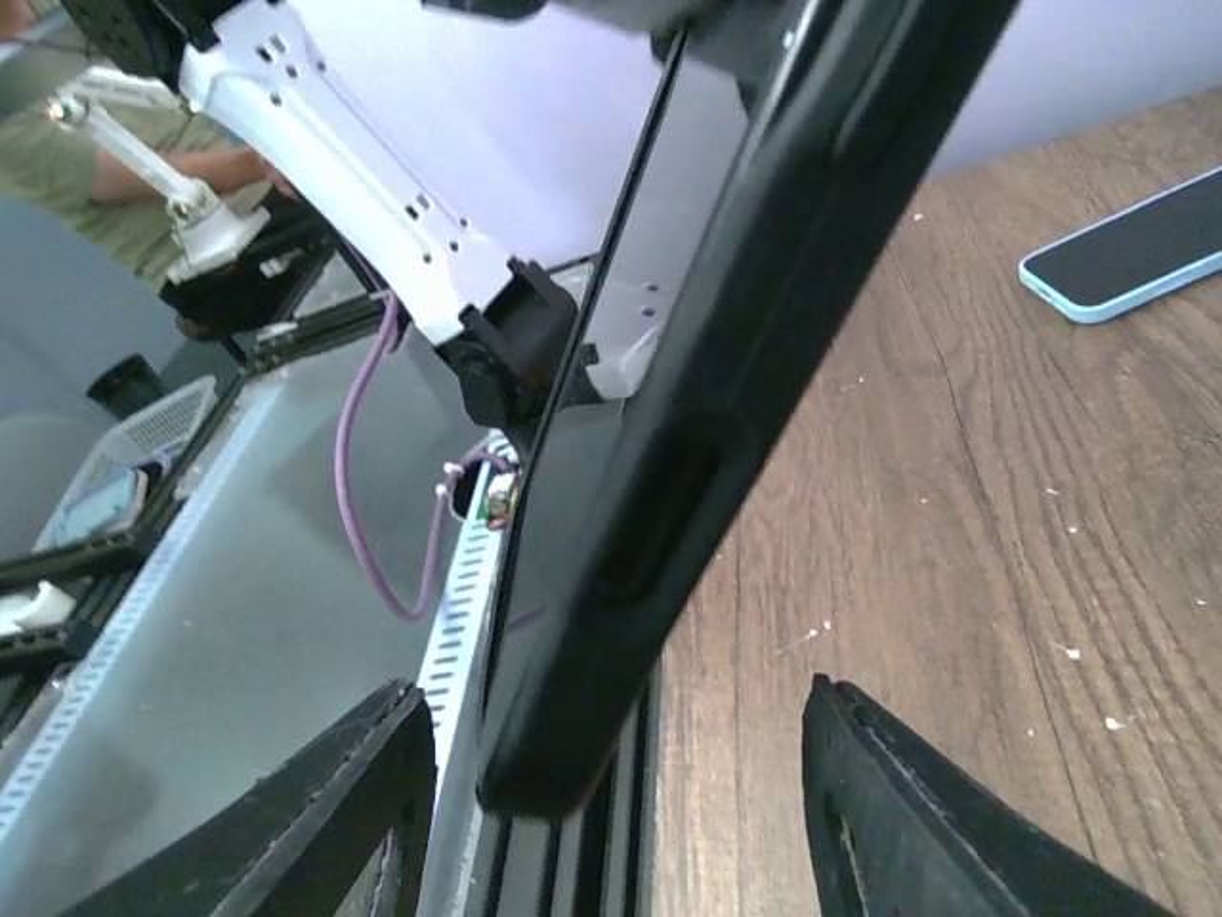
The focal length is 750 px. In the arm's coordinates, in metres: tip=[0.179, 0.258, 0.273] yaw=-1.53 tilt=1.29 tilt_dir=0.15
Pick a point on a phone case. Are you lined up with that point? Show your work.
Phone case: at (764, 344)
Where the gripper would land if lowered straight down: (619, 727)
Offset right in the picture ~ 0.031 m
Offset up in the picture ~ -0.001 m
Picture right, in the arm's axes = (cos(yaw), sin(yaw)) = (cos(-1.53), sin(-1.53)) = (0.041, -0.999)
Picture up, in the arm's axes = (-sin(yaw), cos(yaw)) = (0.999, 0.041)
Move = offset right * picture right + offset up * picture up = 0.031 * (0.041, -0.999) + (-0.001) * (0.999, 0.041) = (0.000, -0.031) m
Goal = tip + move = (0.179, 0.258) + (0.000, -0.031) = (0.179, 0.227) m
Distance to move = sqrt(0.000**2 + (-0.031)**2) = 0.031 m
Lined up (within 0.02 m)? 0.031 >= 0.02, so no
